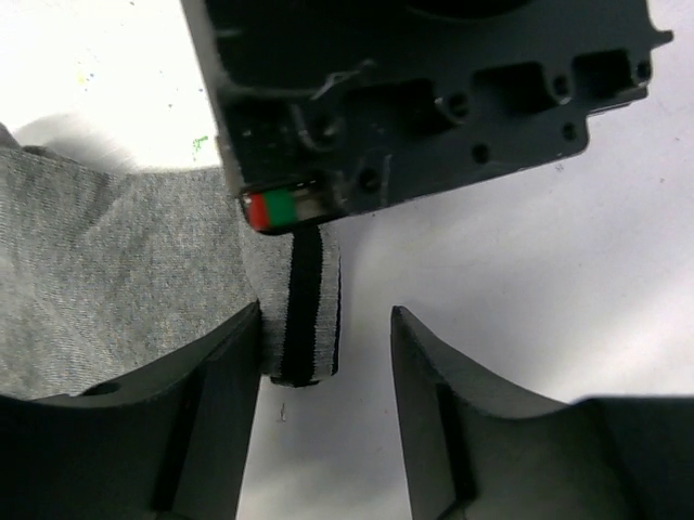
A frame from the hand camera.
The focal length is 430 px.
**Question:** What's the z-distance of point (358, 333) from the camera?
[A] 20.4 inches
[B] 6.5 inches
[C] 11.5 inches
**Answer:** [B] 6.5 inches

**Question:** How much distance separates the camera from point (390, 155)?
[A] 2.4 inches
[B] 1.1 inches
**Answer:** [A] 2.4 inches

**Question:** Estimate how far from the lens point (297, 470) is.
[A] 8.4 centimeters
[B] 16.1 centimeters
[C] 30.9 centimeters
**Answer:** [B] 16.1 centimeters

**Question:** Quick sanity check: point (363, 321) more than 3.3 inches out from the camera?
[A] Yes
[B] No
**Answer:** [A] Yes

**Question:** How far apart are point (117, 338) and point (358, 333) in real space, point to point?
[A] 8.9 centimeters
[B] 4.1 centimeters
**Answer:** [A] 8.9 centimeters

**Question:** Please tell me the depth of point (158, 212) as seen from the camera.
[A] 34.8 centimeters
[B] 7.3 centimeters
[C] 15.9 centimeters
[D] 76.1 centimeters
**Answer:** [C] 15.9 centimeters

